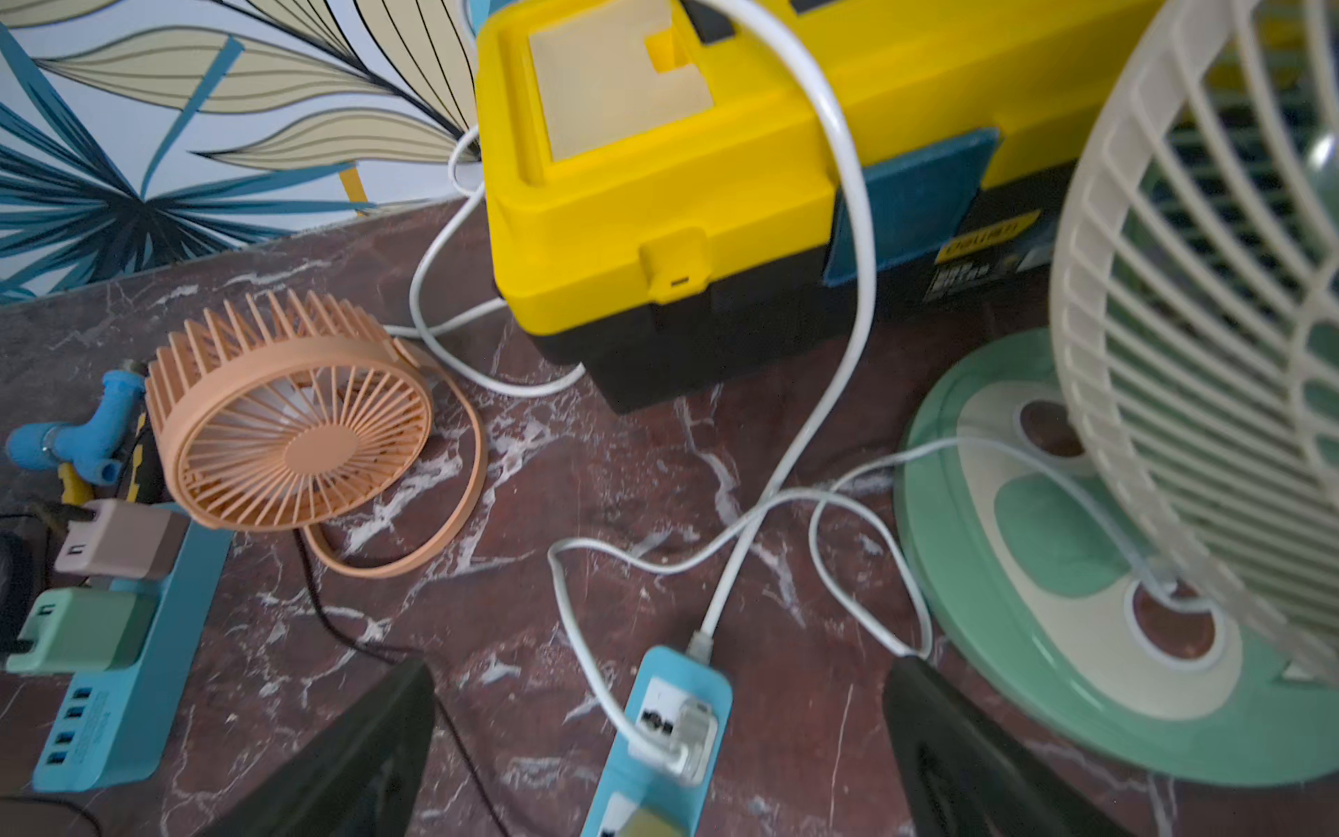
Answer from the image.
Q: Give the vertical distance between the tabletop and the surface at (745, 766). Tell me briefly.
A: It's 0.0 cm up.
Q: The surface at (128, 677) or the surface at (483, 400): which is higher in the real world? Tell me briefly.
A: The surface at (128, 677) is higher.
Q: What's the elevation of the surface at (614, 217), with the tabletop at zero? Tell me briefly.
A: It's 16.7 cm up.
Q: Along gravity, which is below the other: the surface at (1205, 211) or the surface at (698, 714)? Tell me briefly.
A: The surface at (698, 714) is lower.
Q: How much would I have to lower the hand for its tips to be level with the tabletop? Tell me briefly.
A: The drop is 19.3 cm.
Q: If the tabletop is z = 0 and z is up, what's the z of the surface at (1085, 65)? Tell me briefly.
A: It's 16.5 cm up.
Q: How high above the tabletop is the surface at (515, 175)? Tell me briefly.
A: It's 18.0 cm up.
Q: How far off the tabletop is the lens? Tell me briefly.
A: The camera is at 29.9 cm.
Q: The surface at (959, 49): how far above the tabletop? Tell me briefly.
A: Its height is 18.0 cm.
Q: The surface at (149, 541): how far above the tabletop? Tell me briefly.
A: It's 5.2 cm up.
